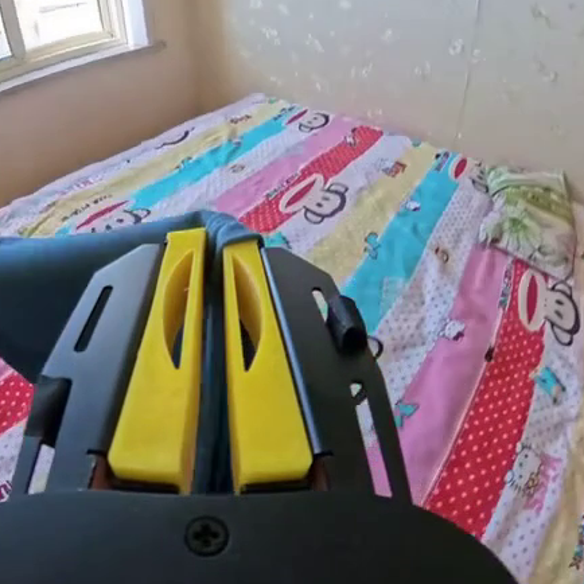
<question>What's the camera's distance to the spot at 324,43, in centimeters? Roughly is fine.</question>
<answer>124 centimeters.</answer>
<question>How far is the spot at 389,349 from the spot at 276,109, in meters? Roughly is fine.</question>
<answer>1.13 meters.</answer>
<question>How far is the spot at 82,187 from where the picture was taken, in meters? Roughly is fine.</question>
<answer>0.96 meters.</answer>
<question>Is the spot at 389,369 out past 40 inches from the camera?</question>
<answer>No.</answer>
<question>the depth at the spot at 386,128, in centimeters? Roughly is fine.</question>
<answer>130 centimeters.</answer>
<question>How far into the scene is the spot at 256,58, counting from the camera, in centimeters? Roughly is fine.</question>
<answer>145 centimeters.</answer>
